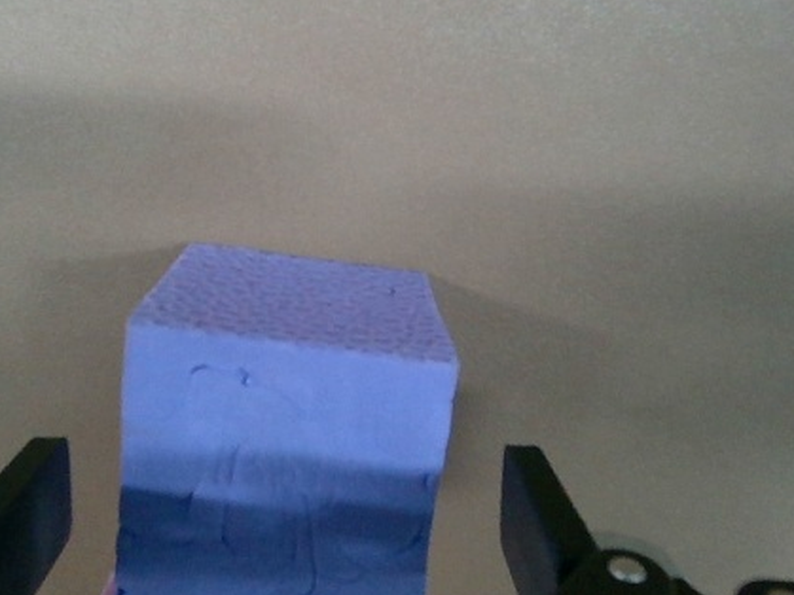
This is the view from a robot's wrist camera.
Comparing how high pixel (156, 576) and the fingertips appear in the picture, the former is lower.
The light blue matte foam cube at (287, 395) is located 5 cm from the end effector's fingertips.
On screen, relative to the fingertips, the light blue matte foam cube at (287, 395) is higher.
